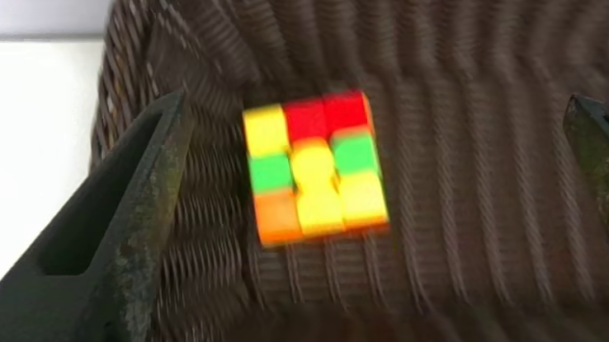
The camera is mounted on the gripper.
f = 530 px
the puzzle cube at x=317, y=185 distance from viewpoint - 23.0 cm
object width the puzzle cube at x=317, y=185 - 5.6 cm
